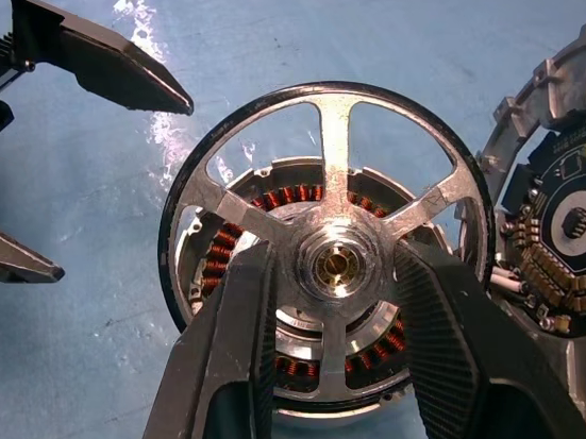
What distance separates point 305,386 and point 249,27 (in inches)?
9.42

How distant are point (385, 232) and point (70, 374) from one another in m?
0.130

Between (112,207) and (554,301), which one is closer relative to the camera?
(554,301)

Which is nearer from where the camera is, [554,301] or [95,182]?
[554,301]

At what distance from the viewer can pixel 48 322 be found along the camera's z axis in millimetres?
165

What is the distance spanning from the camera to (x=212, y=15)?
0.280 m

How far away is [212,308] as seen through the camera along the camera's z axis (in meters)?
0.074

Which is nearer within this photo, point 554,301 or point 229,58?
point 554,301

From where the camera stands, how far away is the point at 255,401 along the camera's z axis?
0.204ft

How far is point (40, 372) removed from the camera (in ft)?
0.508

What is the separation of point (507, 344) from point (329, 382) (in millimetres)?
55

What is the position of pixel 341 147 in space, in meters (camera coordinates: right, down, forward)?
(0.012, -0.017, 0.100)

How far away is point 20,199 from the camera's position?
0.640 feet

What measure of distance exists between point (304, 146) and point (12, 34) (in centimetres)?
13.4

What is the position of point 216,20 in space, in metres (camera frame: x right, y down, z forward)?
(-0.052, -0.134, 0.277)

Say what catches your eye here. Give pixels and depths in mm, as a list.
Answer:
- spoked rotor [325,259]: 98 mm

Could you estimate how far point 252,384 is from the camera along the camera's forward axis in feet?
0.199

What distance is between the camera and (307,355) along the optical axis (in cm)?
11.3
